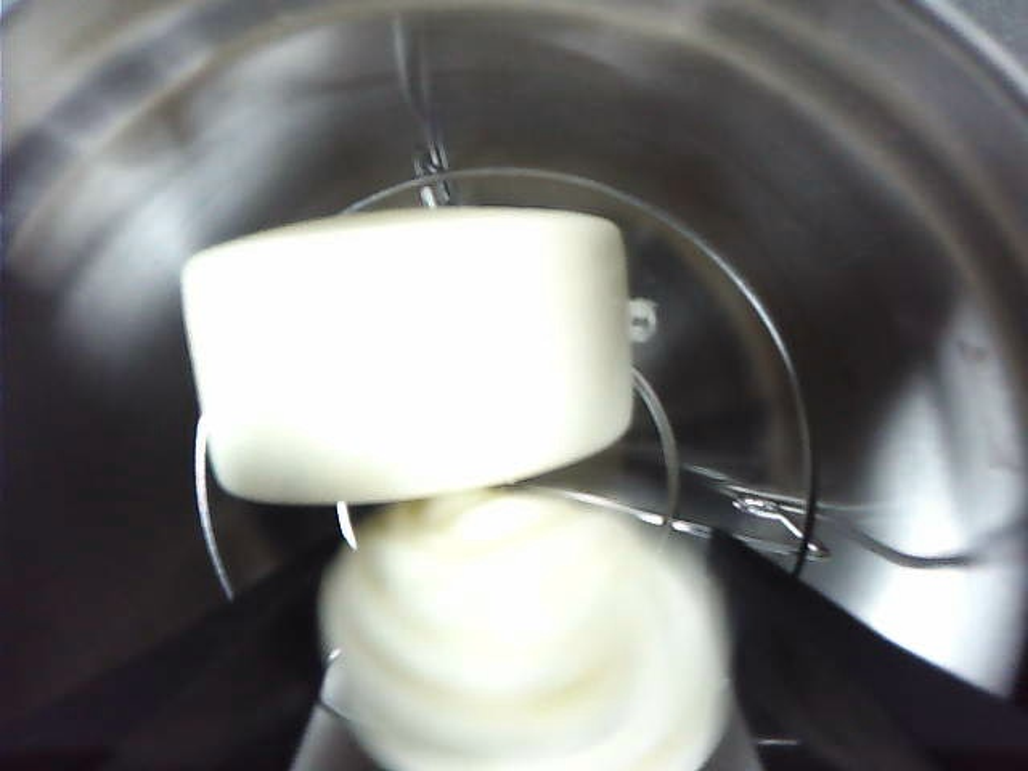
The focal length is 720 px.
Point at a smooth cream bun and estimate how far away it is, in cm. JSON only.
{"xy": [403, 355], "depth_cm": 8.4}
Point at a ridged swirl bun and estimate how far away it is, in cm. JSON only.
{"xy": [522, 644], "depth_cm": 9.9}
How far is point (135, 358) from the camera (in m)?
0.157
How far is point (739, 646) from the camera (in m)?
0.107
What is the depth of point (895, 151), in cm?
14.5
